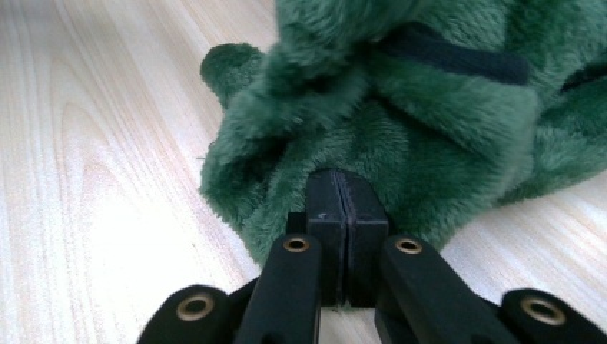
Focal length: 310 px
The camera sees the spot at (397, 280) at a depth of 6.1 centimeters.
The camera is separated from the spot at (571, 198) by 11.9 centimeters.
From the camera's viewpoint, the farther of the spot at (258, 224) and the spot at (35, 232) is the spot at (35, 232).
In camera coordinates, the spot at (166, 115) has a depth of 14.9 centimeters.
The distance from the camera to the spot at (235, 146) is 8.5 centimeters.
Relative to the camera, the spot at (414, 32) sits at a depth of 7.7 centimeters.
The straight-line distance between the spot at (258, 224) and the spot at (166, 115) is 9.2 centimeters.
